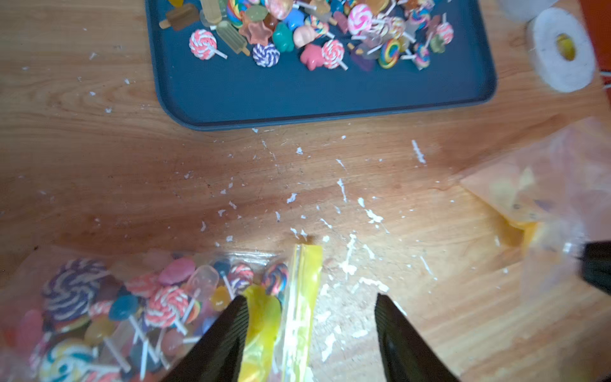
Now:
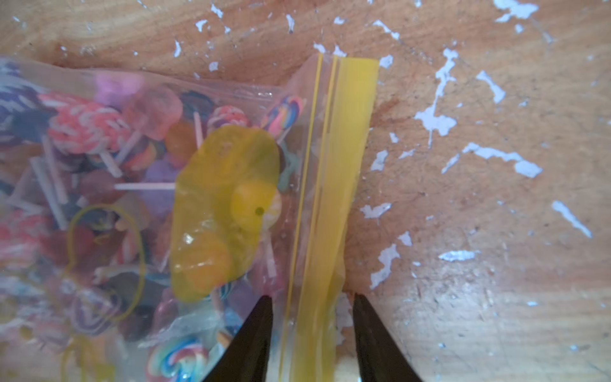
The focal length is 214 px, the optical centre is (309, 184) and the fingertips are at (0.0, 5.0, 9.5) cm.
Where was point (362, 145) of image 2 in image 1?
[317, 286]
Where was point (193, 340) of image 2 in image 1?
out of view
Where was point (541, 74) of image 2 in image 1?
[385, 246]
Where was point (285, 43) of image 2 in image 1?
[275, 227]
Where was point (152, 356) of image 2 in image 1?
out of view
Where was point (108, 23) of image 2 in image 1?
[145, 204]
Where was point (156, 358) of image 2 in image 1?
out of view
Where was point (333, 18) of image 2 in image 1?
[300, 215]
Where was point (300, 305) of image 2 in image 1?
out of view
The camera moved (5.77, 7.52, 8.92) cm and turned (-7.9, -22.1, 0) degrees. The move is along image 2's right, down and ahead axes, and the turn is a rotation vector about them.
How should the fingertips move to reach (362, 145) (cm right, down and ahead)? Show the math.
In image 1: (317, 286)
Lens distortion: small, but non-square pixels can throw off triangulation
Depth by eye: about 9.9 cm
Right of the camera = (x - centre x) * depth / focal length = (362 - 309) * 9.9 / 214 = 2.5 cm
Down from the camera = (y - centre y) * depth / focal length = (145 - 184) * 9.9 / 214 = -1.8 cm
Offset = (right, down, depth) - fingertips = (2.5, -1.8, 9.9) - (0.0, 5.0, 9.5) = (2.5, -6.8, 0.4) cm
Between the fingers? no
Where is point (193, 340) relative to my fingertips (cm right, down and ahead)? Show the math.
In image 1: out of view, so can't triangulate
Depth by eye: about 9.8 cm
Right of the camera: about -5.3 cm
Down from the camera: about 6.7 cm
Offset = (right, down, depth) - fingertips = (-5.3, 6.7, 9.8) - (0.0, 5.0, 9.5) = (-5.3, 1.7, 0.3) cm
Between the fingers? no
